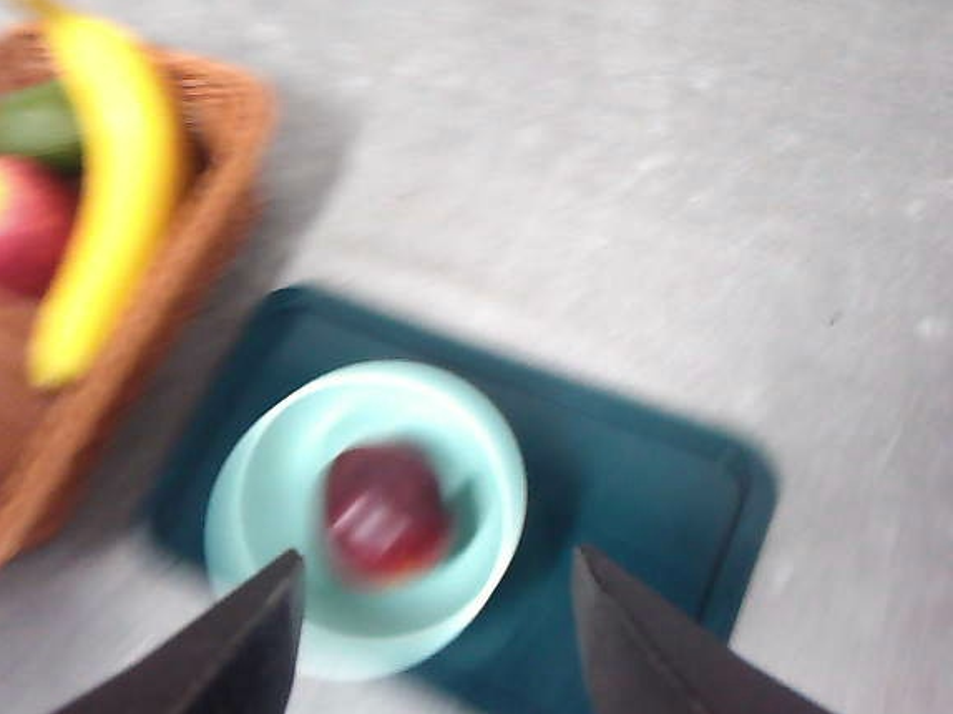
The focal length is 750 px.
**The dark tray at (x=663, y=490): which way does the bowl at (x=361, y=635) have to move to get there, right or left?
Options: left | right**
right

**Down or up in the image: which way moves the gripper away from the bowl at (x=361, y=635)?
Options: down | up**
up

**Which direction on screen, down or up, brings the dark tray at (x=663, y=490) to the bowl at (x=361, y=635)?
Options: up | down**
down

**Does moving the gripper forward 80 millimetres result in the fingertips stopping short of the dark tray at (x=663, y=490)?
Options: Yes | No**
Yes

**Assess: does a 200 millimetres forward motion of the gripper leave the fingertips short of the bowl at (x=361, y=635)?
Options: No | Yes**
No

